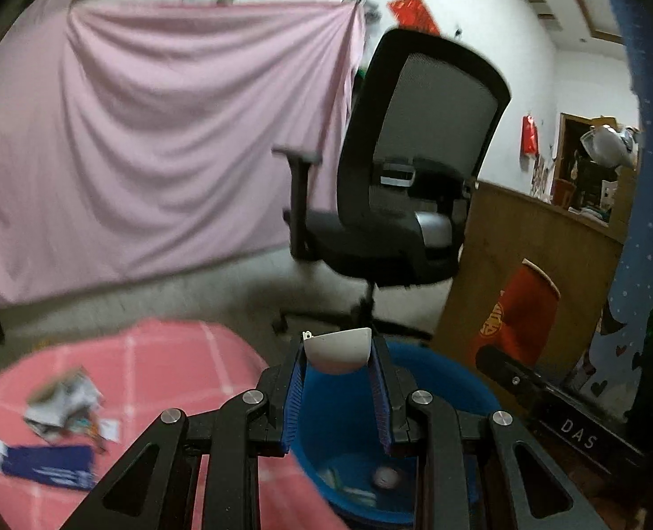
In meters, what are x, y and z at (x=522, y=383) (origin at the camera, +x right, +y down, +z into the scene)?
(0.106, 0.063, 0.110)

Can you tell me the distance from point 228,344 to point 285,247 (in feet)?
2.995

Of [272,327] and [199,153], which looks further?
[272,327]

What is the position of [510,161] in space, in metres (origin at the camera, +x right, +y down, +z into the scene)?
(1.570, -0.919, 1.850)

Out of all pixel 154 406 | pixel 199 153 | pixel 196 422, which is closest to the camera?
pixel 196 422

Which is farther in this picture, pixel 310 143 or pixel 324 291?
pixel 324 291

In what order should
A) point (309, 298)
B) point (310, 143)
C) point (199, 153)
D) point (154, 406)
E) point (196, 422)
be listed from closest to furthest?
point (196, 422) < point (154, 406) < point (199, 153) < point (310, 143) < point (309, 298)

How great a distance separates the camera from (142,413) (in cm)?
18.1

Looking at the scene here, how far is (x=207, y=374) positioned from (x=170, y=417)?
0.214 meters

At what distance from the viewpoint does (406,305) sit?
1.394 meters

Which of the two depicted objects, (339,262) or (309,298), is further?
(309,298)

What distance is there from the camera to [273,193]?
105.8 cm

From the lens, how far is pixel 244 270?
1.148m

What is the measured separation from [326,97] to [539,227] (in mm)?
930

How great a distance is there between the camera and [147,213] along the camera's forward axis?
0.829 m

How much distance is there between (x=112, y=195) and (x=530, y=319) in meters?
1.110

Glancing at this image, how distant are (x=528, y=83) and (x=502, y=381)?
2995 millimetres

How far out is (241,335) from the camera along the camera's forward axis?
1040 millimetres

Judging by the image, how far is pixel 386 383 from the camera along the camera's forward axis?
0.263 ft

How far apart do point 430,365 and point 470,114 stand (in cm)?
56.4

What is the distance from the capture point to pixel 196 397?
8.40 inches

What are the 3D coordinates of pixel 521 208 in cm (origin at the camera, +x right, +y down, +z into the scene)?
(41.7, -12.6, 47.2)

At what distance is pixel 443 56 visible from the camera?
384 millimetres
